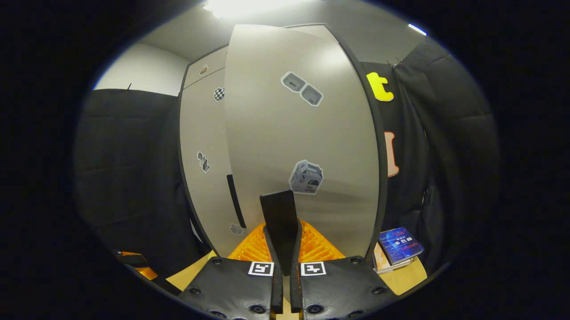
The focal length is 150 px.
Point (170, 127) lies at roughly 940 mm from the camera.
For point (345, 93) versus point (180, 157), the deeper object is point (180, 157).
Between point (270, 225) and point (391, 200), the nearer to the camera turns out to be point (270, 225).
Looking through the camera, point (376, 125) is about 216 mm away.
